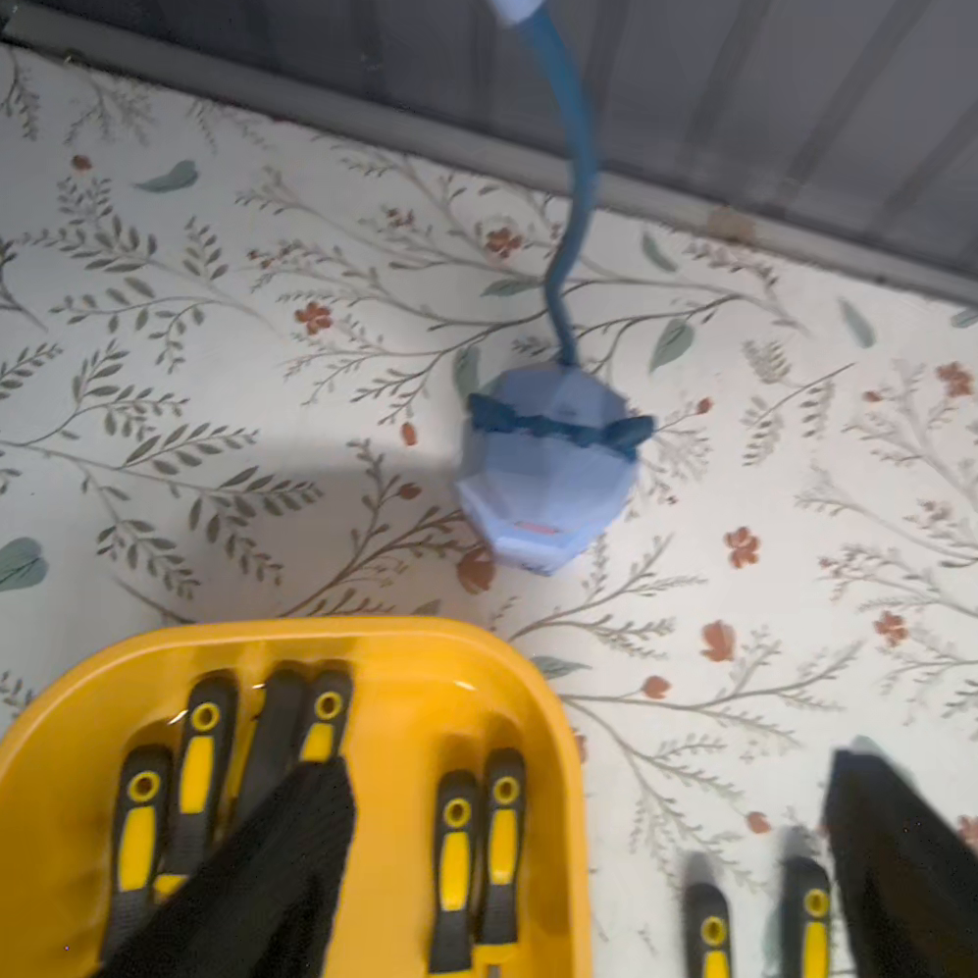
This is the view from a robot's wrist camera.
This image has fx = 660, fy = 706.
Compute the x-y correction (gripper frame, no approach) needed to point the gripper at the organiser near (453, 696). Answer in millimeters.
48mm to the left, then 117mm down
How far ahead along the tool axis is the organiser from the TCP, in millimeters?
about 119mm
